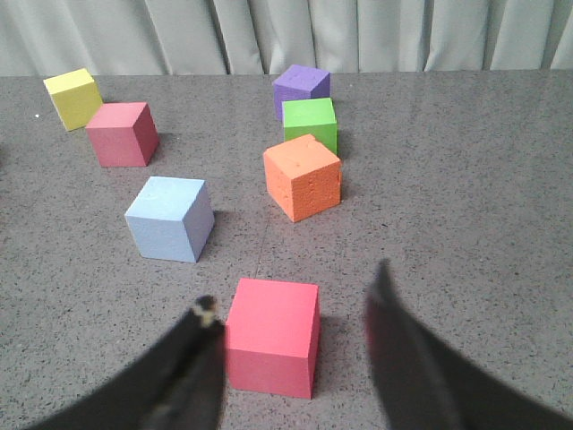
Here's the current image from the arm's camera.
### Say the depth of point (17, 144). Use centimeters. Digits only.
63.6

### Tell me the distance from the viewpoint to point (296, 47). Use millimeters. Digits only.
716

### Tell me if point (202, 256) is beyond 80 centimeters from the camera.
No.

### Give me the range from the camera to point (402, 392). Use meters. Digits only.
0.090

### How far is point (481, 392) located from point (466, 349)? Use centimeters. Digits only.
0.8

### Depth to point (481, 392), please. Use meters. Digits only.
0.085

